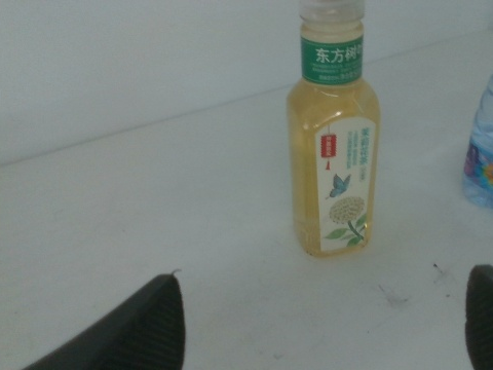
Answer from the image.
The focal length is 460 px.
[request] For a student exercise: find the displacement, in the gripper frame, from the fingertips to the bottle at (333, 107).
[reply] 1.1 centimeters right, 0.8 centimeters up and 19.3 centimeters forward, relative to the hand.
